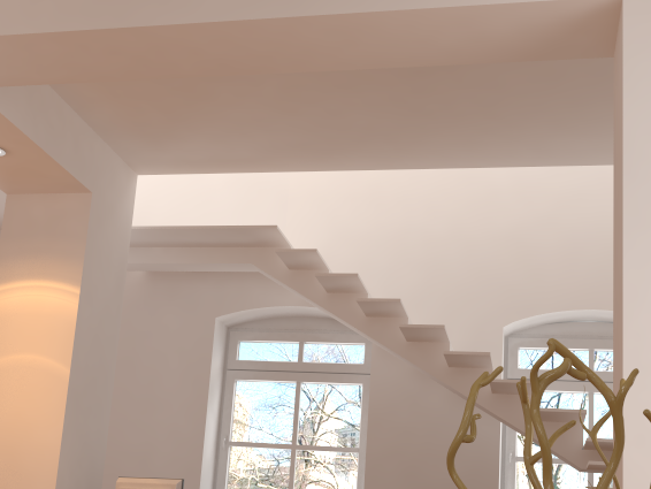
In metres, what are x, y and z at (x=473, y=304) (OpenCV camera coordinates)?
(1.13, 0.46, 7.92)

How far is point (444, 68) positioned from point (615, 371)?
2210 mm

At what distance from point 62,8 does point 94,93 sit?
1.52m

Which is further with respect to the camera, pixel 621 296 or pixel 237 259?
pixel 237 259

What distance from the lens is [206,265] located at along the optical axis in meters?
7.78

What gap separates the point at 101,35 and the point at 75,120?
1.89m

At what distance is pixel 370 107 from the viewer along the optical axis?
20.2 feet

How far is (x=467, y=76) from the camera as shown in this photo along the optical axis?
5721 millimetres

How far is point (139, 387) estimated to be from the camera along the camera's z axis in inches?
324

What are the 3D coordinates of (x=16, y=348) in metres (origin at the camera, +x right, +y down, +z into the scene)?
(-1.99, 0.66, 6.44)

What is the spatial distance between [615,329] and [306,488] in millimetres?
6215

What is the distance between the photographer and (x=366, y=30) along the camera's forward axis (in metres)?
4.50

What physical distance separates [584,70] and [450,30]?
4.62 ft

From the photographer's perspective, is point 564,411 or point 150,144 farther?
point 150,144

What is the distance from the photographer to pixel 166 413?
8122mm

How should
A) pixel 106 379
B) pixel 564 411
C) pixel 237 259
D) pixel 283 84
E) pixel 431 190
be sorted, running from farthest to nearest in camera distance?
pixel 431 190
pixel 237 259
pixel 106 379
pixel 564 411
pixel 283 84

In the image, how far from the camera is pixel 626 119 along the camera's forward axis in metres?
3.99

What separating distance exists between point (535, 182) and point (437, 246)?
35.5 inches

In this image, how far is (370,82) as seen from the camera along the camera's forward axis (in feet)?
19.2

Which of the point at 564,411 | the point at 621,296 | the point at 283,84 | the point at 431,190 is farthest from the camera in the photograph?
the point at 431,190

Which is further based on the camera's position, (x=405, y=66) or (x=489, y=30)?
(x=405, y=66)

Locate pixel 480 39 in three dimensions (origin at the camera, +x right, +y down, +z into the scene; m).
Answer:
(0.66, -0.88, 4.52)

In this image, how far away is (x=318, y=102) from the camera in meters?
6.13
